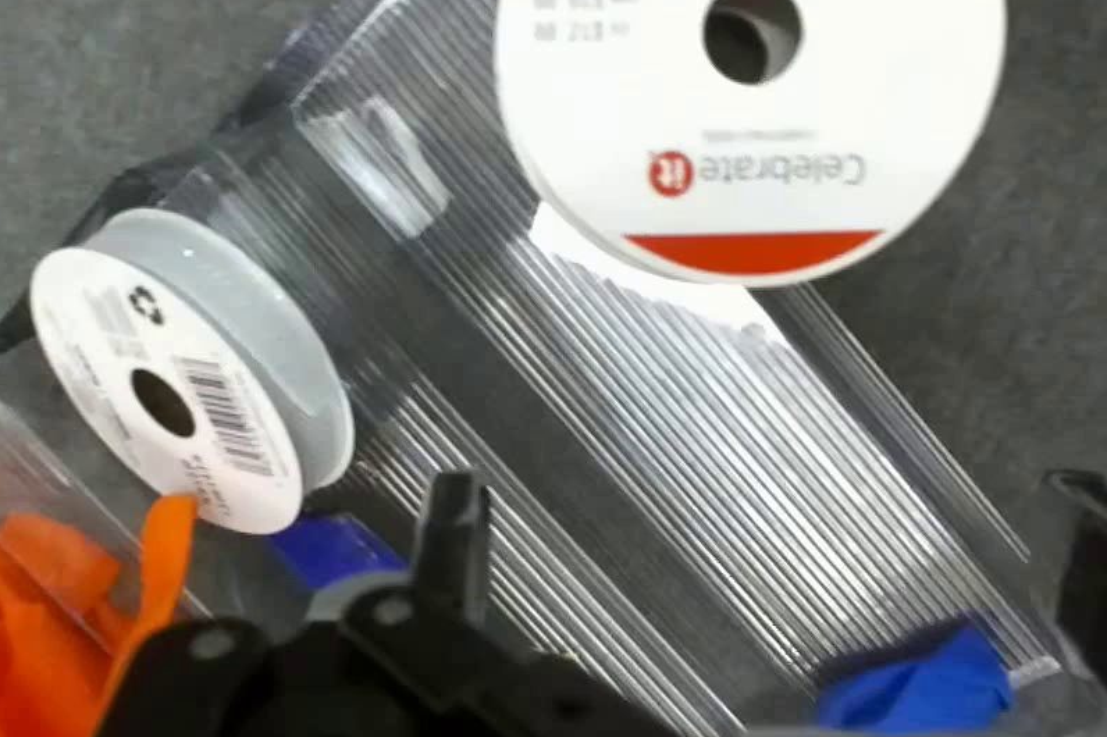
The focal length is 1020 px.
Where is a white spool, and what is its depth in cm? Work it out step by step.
Pixel: (181, 345)
Endpoints: (84, 245), (306, 492)
Apparent size = √((306 − 84)² + (492 − 245)²) = 332 px
Actual size ≈ 7.0 cm
Depth = focal length × actual size ÷ apparent size = 1020 × 7.0 ÷ 332 = 21.5 cm
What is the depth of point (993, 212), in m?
0.240
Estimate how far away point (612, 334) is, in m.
0.275
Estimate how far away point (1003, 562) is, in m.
0.274
